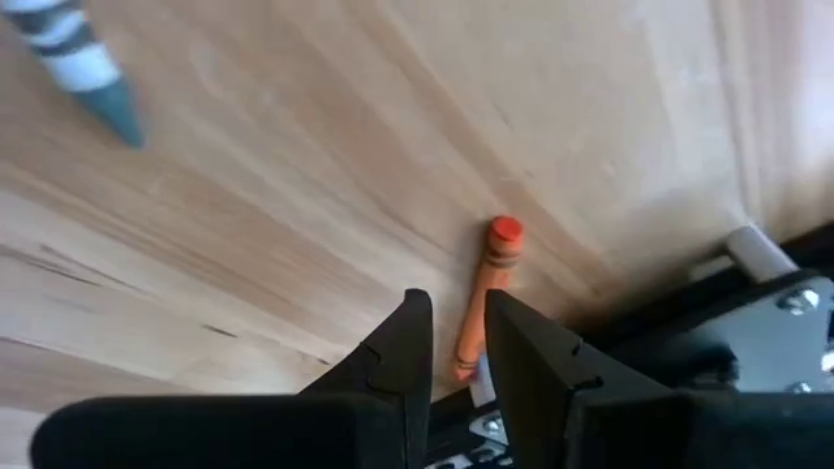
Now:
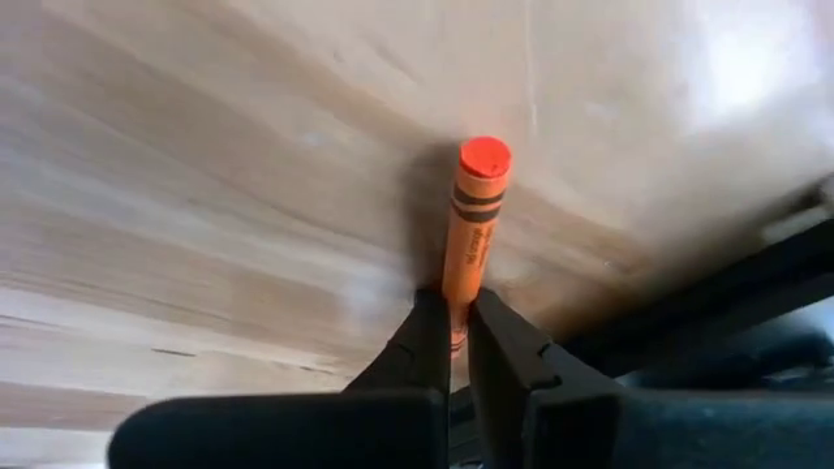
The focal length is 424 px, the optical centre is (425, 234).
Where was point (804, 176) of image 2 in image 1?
[718, 232]
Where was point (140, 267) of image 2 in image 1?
[248, 243]
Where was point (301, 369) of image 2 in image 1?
[317, 361]
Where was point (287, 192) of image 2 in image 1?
[393, 196]
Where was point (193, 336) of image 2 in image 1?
[249, 316]
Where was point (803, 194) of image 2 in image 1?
[717, 244]
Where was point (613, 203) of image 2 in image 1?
[601, 235]
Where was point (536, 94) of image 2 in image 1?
[576, 152]
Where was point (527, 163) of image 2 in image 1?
[556, 197]
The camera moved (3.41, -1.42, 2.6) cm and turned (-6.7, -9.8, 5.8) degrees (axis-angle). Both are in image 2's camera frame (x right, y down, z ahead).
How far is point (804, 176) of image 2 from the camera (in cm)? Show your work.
Same point in image 1: (718, 232)
Lens distortion: small
Without the rotation = (718, 232) rotated by (6.7, 9.8, -5.8) degrees = (841, 139)
Parallax in x = 841 - 804 = 37 px
Pixels from centre = 841 - 425 = 416 px
Depth = (focal length * move right - pixels from centre * move ahead) / parallax = (424 * 3.41 - 416 * 2.6) / 37 = (1445.84 - 1081.6) / 37 = 364.24 / 37 = 9.8 cm
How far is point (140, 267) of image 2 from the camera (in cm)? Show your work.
Same point in image 1: (248, 243)
Lens distortion: small
Without the rotation = (248, 243) rotated by (6.7, 9.8, -5.8) degrees = (327, 208)
Parallax in x = 327 - 140 = 187 px
Pixels from centre = 327 - 425 = -98 px
Depth = (focal length * move right - pixels from centre * move ahead) / parallax = (424 * 3.41 - (-98) * 2.6) / 187 = (1445.84 - (-254.8)) / 187 = 1700.64 / 187 = 9.1 cm
